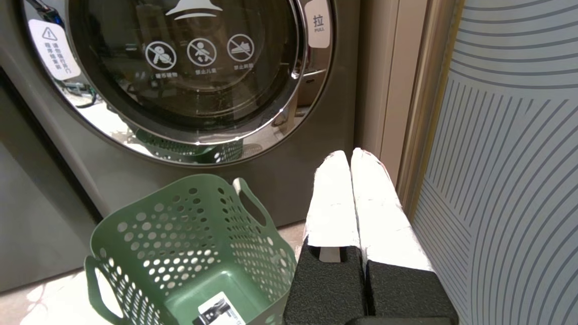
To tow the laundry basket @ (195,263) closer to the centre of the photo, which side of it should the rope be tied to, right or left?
right
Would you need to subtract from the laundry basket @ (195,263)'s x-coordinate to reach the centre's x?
no
